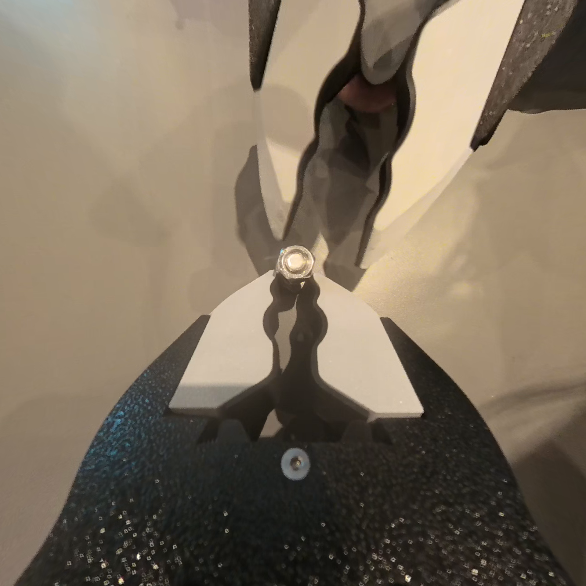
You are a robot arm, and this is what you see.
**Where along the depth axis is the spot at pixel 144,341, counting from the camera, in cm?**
14.1 centimeters

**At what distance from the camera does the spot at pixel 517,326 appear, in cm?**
14.3 centimeters

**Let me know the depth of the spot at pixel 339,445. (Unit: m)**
0.053 meters

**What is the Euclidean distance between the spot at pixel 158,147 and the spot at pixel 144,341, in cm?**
12.8 centimeters

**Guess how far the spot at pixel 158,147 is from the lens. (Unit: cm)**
16.5 centimeters

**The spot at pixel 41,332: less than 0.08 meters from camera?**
no

